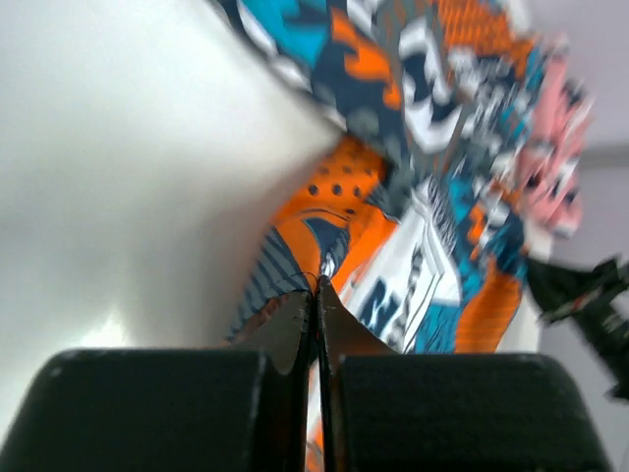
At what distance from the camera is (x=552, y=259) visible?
0.834 metres

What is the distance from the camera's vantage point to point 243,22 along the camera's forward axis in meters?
0.201

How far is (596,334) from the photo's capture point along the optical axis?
466mm

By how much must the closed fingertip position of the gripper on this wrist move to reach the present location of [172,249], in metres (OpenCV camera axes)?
(-0.067, -0.013, 0.032)

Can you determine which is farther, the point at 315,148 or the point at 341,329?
the point at 315,148

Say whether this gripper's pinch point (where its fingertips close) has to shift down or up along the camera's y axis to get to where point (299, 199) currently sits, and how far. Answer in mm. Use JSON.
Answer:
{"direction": "up", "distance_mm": 42}

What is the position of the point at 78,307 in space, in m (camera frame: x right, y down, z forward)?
(-0.097, 0.028, 0.154)

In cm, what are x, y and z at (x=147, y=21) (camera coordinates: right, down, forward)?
(-7.6, -9.8, 17.1)

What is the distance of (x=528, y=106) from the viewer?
486 mm

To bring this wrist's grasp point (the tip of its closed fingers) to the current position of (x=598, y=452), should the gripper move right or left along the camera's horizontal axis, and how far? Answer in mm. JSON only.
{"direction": "right", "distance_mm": 24}

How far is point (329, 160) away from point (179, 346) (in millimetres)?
147

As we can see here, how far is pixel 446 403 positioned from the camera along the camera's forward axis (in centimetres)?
3.2

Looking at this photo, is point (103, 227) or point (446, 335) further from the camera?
point (446, 335)

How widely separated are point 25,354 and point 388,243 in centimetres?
20.9

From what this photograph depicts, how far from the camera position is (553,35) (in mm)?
628

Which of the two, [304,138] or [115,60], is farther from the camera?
[304,138]

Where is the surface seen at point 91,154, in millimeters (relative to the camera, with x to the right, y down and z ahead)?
(-93, -35, 156)

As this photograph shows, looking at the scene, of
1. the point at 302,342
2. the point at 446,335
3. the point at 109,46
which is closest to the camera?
the point at 302,342

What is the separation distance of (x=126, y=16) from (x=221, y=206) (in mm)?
92

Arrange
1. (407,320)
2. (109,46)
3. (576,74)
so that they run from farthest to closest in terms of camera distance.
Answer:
1. (576,74)
2. (407,320)
3. (109,46)

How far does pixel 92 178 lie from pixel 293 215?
3.99 inches

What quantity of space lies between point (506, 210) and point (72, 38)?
1.494 ft

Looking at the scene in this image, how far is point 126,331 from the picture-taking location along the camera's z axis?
168 mm

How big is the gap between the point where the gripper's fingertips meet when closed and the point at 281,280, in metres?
0.041

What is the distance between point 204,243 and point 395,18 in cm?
23.8

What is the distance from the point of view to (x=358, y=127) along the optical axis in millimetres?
246

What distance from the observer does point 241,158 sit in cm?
20.7
